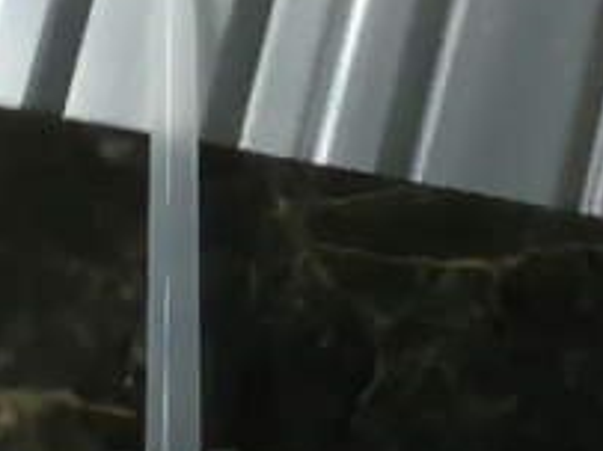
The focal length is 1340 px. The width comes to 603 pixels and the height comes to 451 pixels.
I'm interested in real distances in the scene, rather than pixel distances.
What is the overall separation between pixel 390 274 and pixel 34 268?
0.078m

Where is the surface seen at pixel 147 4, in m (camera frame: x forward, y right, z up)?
(0.295, -0.034, 0.049)

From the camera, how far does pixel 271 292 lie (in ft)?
0.973

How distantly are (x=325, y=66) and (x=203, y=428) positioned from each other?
0.084 m

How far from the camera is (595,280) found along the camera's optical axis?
0.304 metres

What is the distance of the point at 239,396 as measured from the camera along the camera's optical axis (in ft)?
0.972

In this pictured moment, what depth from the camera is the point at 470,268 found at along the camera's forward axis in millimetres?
302

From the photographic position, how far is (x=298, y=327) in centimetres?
29.7

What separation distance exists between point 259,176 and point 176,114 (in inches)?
0.91

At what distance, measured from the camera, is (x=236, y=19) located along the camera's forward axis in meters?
0.297

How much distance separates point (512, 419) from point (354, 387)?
0.115 feet

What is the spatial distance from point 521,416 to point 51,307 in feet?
0.345

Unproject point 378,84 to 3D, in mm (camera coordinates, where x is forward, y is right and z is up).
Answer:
(301, 17, 32)

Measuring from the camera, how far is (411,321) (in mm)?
300

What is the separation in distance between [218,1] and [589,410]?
121 mm

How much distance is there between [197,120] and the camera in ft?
0.969

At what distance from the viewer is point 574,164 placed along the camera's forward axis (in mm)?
305

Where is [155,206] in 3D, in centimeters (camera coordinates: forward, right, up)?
(29.4, -3.2, 0.4)
